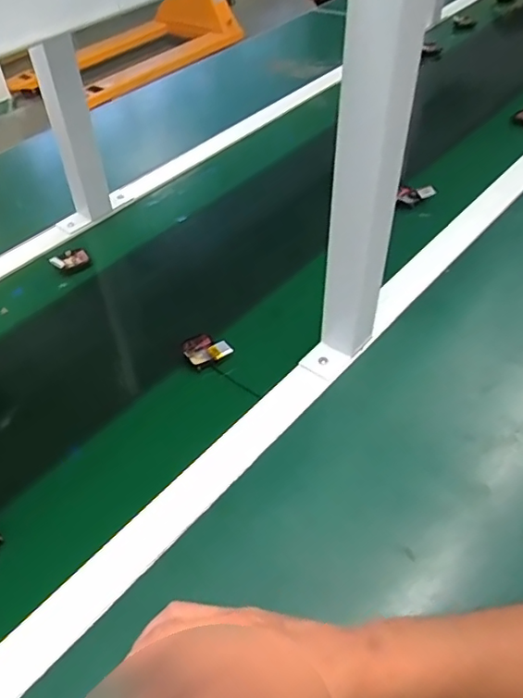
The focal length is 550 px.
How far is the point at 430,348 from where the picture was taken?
0.576 meters

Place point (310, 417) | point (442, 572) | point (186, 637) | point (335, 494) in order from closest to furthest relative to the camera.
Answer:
1. point (186, 637)
2. point (442, 572)
3. point (335, 494)
4. point (310, 417)

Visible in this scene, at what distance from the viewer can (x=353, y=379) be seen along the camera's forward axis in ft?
1.816

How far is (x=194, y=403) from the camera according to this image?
0.568m

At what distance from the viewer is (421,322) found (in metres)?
0.600

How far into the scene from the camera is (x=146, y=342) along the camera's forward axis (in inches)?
34.63

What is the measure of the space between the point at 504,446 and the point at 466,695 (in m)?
0.234

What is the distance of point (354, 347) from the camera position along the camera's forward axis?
570 millimetres

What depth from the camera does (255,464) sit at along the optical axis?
1.631ft

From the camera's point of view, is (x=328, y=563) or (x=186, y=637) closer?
(x=186, y=637)

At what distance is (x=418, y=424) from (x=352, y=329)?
0.110 meters

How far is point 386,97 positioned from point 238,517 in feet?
1.109

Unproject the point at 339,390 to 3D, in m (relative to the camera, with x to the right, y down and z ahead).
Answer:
(0.074, 0.040, 0.547)

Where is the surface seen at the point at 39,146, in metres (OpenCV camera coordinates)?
(-0.382, -0.348, 0.919)

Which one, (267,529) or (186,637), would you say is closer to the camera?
(186,637)

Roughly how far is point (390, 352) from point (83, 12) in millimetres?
424

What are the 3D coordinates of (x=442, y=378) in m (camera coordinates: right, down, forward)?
(0.174, 0.029, 0.555)

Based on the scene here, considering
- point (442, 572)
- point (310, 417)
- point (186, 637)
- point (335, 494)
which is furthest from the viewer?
point (310, 417)

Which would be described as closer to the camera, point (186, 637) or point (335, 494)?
point (186, 637)

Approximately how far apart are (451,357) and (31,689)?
460mm

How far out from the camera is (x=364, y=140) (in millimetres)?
426

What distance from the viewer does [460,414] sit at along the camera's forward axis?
21.00 inches

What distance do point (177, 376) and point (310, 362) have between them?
0.139 m
